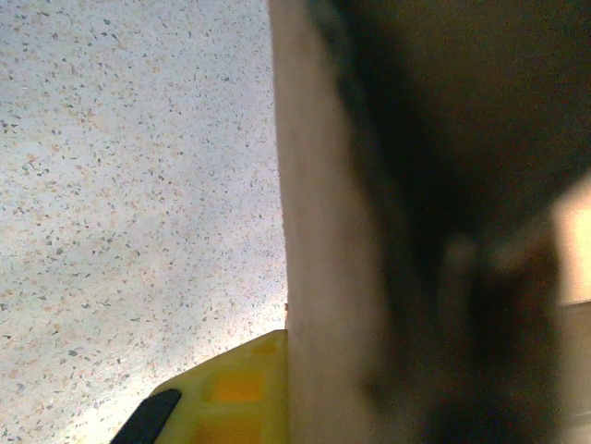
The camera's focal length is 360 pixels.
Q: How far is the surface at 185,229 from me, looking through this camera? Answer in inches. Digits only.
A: 10.8
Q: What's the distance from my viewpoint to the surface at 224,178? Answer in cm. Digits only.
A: 31.2
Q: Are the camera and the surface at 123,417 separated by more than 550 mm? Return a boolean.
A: False
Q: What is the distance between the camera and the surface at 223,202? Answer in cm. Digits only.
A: 30.9
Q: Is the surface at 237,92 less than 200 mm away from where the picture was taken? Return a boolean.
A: False
